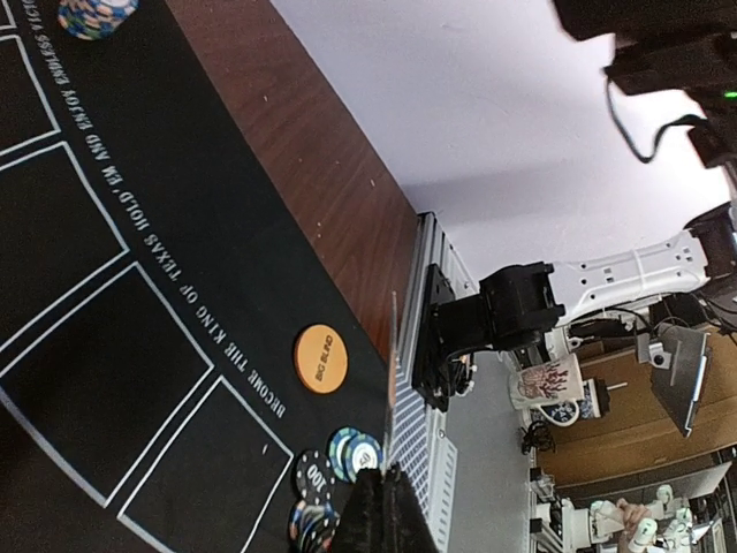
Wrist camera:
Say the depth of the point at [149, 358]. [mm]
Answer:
About 163 mm from the camera.
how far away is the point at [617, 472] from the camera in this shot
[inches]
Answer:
91.3 in, roughly.
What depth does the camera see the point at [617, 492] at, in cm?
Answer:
The depth is 232.0 cm.
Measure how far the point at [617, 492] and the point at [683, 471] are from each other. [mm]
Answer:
Best guess: 550 mm.
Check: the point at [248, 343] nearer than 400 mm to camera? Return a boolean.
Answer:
True
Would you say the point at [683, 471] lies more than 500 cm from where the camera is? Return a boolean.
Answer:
False
